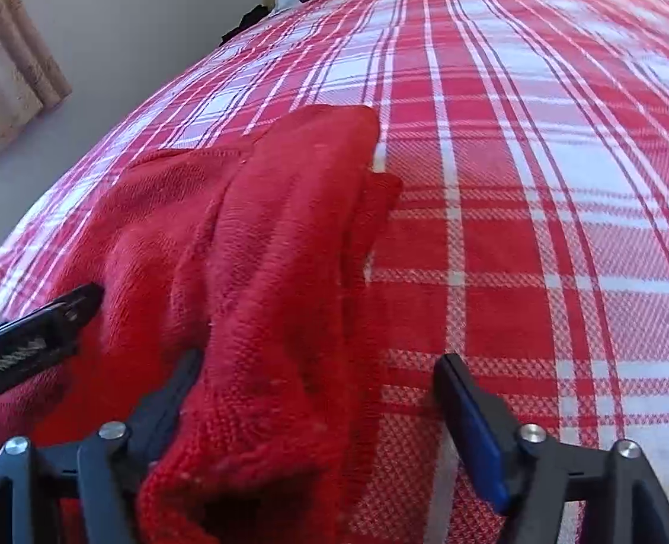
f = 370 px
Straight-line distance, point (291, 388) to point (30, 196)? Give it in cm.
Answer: 141.4
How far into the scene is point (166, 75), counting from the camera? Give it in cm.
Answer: 144.0
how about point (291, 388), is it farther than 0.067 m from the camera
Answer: yes
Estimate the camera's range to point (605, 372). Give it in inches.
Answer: 3.6
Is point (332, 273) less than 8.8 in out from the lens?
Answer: yes
